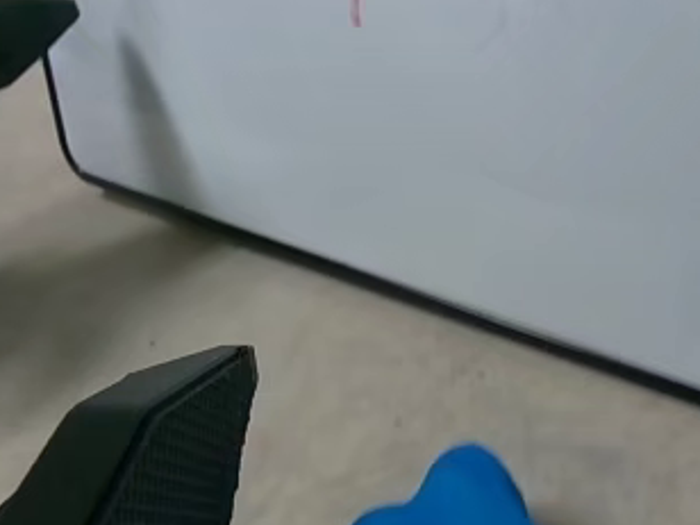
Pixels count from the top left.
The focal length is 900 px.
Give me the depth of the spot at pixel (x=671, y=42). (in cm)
17.8 centimetres

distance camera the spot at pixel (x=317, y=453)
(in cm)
22.3 centimetres

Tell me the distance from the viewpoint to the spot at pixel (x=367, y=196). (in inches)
10.1 inches

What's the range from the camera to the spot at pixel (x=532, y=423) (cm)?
21.9 centimetres

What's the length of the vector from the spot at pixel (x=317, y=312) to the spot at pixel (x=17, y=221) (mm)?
140 millimetres

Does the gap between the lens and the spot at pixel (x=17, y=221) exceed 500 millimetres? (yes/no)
No

